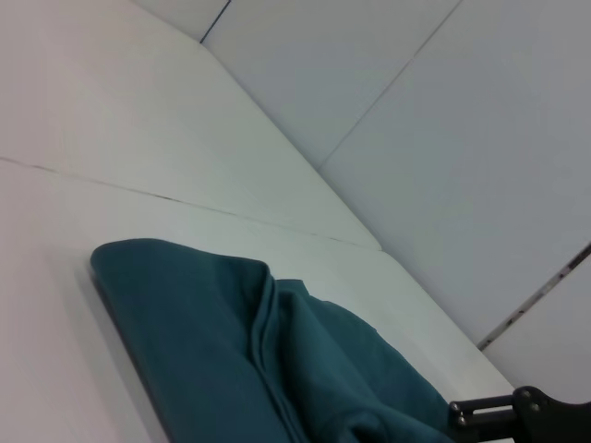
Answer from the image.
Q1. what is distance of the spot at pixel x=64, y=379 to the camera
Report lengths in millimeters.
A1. ~257 mm.

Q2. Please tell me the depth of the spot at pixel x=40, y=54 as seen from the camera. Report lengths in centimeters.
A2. ~53.2 cm.

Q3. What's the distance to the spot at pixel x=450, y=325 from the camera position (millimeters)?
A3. ~780 mm.

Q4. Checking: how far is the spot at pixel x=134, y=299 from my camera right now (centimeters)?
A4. ~30.9 cm.

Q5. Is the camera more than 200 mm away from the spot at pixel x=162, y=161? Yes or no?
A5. Yes.

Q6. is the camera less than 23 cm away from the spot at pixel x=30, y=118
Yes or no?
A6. No.

